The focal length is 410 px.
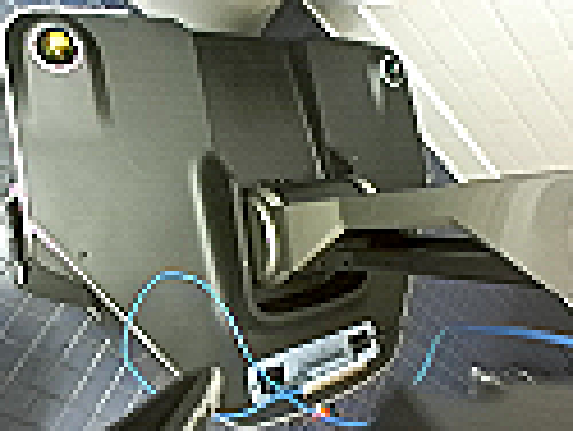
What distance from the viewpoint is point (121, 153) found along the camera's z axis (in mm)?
475

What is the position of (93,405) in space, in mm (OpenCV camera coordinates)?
(-348, 345, 713)

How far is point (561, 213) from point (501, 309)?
1.324m

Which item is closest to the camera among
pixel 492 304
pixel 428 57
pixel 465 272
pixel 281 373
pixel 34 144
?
pixel 465 272

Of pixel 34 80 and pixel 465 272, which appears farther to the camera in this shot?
pixel 34 80

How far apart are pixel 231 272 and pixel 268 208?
99 millimetres

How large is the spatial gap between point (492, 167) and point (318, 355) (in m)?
0.968

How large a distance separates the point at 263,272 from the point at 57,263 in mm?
228

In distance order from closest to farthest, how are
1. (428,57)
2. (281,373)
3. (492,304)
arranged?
(281,373) → (428,57) → (492,304)

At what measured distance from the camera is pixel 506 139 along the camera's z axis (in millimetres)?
1157

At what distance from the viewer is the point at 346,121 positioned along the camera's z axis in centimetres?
67.5

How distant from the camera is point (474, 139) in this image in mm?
1214

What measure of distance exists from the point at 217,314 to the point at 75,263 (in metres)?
0.175

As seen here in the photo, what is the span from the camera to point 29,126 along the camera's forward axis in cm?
42.6

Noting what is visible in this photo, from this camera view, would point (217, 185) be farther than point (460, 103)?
No

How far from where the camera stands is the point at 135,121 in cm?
49.0

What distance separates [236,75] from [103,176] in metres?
0.270

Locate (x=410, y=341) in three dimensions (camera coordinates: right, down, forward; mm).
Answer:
(345, 354, 1157)

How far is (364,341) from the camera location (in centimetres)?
61.9

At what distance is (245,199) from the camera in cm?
50.1

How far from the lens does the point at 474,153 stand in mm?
1250

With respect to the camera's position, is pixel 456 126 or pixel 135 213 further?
pixel 456 126

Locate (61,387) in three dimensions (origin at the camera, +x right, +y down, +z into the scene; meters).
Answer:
(-0.392, 0.301, 0.686)
